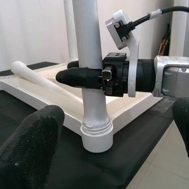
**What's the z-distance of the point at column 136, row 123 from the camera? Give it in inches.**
Estimated at 14.5 in.

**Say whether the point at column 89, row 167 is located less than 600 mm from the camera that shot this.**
Yes.

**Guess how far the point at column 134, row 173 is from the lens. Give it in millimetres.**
That's 251 mm.

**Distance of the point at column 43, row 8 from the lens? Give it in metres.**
I'd estimate 0.872 m.

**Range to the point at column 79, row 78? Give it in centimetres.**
About 23.5 cm.

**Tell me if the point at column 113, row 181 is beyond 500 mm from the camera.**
No.

